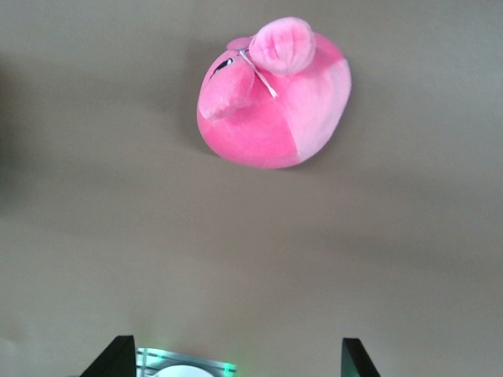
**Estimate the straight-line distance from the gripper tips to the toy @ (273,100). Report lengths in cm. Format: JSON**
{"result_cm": 24.4}

